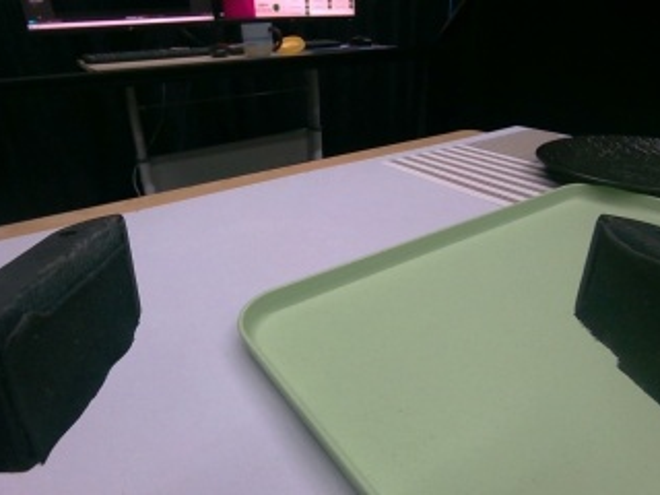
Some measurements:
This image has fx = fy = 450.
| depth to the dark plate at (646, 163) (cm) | 50.3 |
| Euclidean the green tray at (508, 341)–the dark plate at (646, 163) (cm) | 38.9 |
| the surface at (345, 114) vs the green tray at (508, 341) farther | surface at (345, 114) |
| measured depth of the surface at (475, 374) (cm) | 22.7 |
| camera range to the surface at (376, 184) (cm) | 50.3 |
